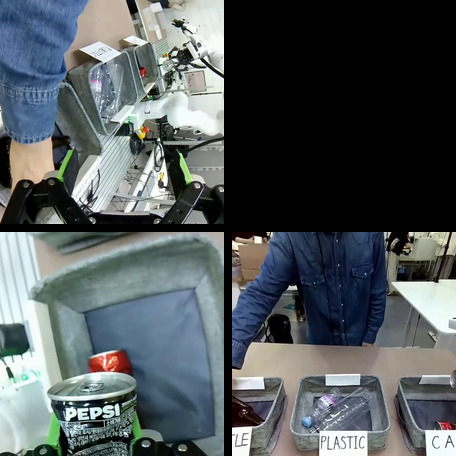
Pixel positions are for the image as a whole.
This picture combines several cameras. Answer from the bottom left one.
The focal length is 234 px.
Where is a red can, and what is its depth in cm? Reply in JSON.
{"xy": [109, 362], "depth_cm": 28.6}
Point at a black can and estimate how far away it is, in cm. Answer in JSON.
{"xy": [96, 435], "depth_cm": 12.0}
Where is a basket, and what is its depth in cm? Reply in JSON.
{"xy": [137, 281], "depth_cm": 28.6}
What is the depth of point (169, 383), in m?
0.312
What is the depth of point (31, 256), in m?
0.525
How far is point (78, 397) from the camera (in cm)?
11.9
